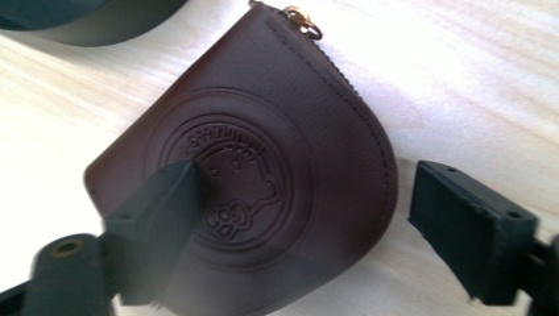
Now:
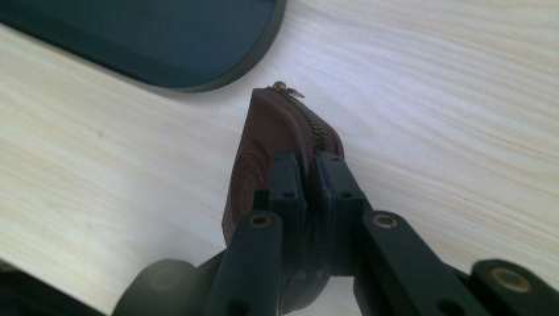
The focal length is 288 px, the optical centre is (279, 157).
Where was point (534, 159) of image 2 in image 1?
out of view
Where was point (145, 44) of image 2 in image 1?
out of view
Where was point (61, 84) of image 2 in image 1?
out of view
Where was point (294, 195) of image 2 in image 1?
on the gripper
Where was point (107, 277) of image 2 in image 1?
out of view
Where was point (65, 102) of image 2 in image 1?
out of view
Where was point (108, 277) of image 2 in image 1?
out of view
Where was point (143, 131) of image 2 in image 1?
[25, 113]
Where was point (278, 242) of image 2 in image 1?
on the gripper
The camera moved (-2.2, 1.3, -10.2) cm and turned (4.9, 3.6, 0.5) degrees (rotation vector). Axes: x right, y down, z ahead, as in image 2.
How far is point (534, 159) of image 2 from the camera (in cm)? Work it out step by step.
Same point in image 1: out of view, so can't triangulate
Depth ≈ 19.9 cm
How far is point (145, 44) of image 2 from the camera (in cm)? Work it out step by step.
Same point in image 1: out of view, so can't triangulate
Depth ≈ 22.7 cm
